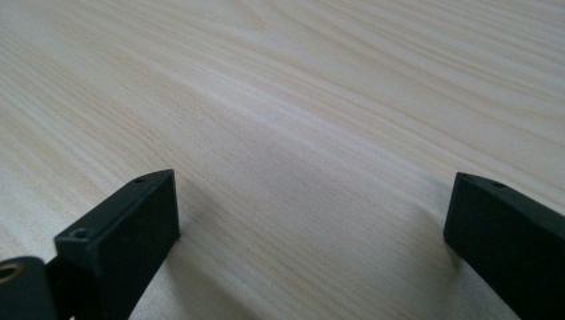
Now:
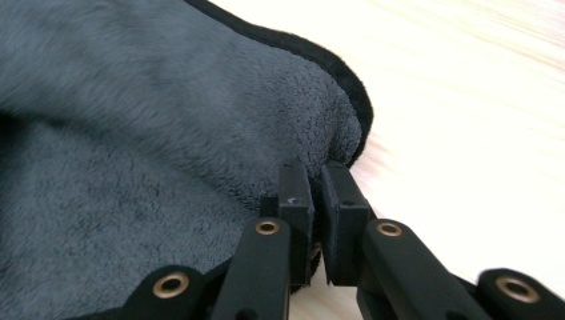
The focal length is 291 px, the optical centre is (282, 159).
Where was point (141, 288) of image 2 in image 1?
on the gripper
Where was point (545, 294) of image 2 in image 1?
on the gripper
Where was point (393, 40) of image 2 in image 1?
out of view
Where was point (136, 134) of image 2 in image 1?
out of view
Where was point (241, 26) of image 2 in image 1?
out of view
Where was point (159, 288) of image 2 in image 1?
on the gripper
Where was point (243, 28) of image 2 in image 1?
out of view
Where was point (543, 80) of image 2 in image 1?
out of view
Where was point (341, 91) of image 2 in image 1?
out of view
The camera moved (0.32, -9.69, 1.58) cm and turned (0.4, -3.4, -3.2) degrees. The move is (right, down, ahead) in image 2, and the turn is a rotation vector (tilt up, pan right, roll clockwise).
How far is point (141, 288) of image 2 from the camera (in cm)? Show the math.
Same point in image 1: it moves with the camera, so can't triangulate
Estimated depth ≈ 5.5 cm
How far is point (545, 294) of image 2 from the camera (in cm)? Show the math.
Same point in image 1: it moves with the camera, so can't triangulate
Estimated depth ≈ 5.3 cm
